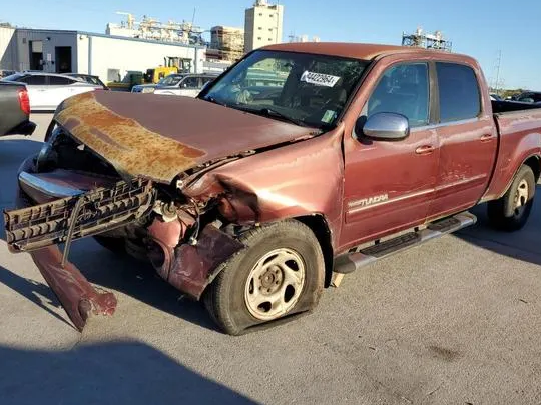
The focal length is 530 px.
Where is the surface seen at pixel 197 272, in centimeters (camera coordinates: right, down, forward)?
(-44, 43, 325)

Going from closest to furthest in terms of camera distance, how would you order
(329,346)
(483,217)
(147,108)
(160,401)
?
(160,401) < (329,346) < (147,108) < (483,217)

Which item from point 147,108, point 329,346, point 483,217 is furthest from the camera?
point 483,217

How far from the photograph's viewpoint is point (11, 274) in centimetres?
449

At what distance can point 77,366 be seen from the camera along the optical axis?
3180 millimetres

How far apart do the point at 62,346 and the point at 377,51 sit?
3.22 m

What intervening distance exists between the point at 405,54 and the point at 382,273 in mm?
1979

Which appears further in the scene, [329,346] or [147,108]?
[147,108]

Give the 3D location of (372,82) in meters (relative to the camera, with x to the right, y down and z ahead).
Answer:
(0.78, -0.93, 4.02)

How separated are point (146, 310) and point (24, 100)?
6444 mm

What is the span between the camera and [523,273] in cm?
505

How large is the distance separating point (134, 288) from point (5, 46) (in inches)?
1977

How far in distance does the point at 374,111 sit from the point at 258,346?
1.96 meters

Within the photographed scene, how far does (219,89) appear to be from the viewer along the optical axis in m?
4.94

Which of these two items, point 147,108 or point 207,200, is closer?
point 207,200

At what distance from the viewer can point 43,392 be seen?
2.92 meters

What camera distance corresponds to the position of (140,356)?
10.9ft

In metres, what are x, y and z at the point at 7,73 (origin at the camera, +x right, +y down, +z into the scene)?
(-15.53, -7.65, 31.57)

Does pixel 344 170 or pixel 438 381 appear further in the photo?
pixel 344 170

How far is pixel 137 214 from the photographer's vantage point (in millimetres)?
3156

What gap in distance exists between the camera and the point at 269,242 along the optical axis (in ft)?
11.2

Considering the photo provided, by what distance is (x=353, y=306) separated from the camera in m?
4.16

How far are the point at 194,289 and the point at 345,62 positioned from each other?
223 centimetres
